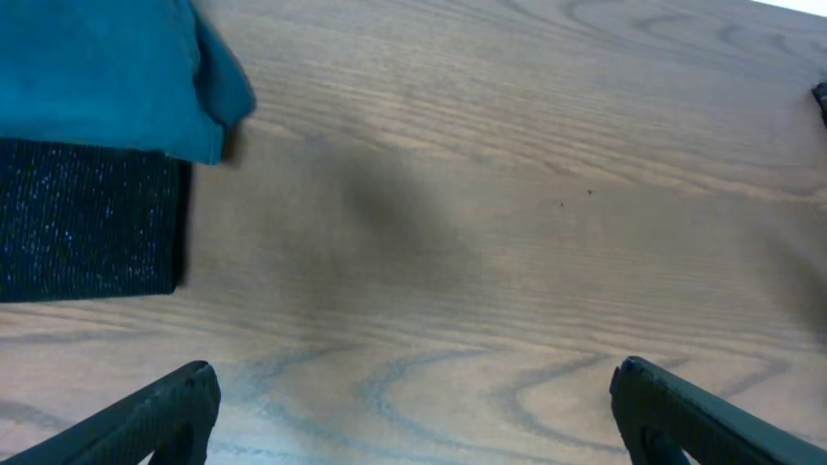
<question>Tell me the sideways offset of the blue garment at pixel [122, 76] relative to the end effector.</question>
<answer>The left/right displacement of the blue garment at pixel [122, 76] relative to the tool tip is 188 millimetres to the left.</answer>
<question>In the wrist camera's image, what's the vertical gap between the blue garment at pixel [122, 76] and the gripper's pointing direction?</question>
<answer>The gripper's vertical error to the blue garment at pixel [122, 76], expressed in its own frame, is 45 millimetres up.</answer>
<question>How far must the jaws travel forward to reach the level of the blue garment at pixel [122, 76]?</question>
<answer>The remaining forward travel before the fingers are even with the blue garment at pixel [122, 76] is 211 millimetres.</answer>
